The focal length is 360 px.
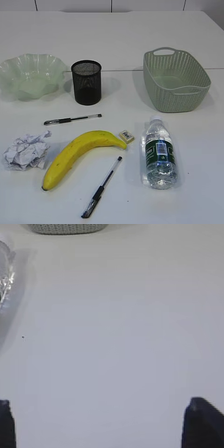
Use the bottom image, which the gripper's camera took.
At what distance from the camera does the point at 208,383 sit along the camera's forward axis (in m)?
0.373

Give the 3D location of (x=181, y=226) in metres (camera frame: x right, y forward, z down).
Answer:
(0.102, 0.533, -0.161)

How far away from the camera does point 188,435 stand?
11.1 cm

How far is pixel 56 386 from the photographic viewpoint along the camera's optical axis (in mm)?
373

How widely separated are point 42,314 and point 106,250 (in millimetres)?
141

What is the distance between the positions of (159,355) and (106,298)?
0.342ft

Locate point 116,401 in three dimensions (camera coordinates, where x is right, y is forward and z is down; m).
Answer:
(0.004, 0.362, 0.066)

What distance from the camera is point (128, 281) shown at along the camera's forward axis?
46.6 centimetres

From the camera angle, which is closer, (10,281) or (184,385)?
(184,385)

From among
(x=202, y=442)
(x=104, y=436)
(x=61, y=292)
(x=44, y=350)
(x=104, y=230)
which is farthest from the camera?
(x=104, y=230)

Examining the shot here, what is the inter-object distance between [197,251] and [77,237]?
17.2 cm

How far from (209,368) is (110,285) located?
16.5 cm

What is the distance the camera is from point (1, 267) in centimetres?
43.7

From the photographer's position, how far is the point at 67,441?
0.339 meters

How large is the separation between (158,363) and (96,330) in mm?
82

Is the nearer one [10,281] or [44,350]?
[44,350]

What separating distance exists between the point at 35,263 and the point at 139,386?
0.236 metres

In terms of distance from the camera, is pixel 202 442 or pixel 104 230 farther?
pixel 104 230

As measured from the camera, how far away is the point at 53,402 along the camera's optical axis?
36.3 centimetres

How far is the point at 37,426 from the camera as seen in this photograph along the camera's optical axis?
348 millimetres

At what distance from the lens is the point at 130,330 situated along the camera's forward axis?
416 millimetres

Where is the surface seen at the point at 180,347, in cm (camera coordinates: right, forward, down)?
(7.5, 40.1, 1.3)

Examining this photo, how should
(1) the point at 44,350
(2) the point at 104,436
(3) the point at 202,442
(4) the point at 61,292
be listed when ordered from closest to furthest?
1. (3) the point at 202,442
2. (2) the point at 104,436
3. (1) the point at 44,350
4. (4) the point at 61,292
